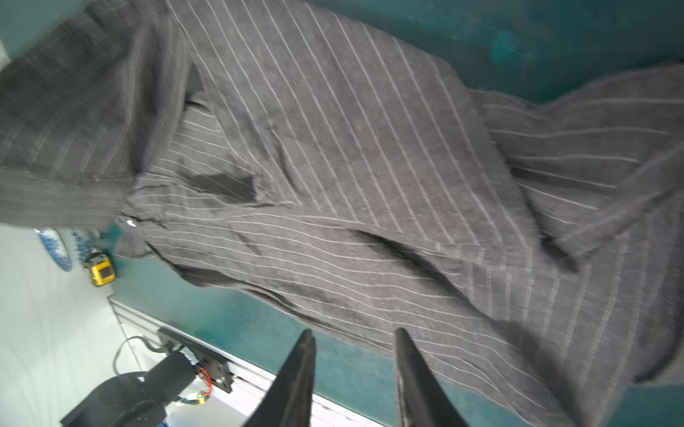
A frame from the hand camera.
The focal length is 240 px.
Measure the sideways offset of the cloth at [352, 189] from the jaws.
right by 0.6cm

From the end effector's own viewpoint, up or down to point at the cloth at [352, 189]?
up

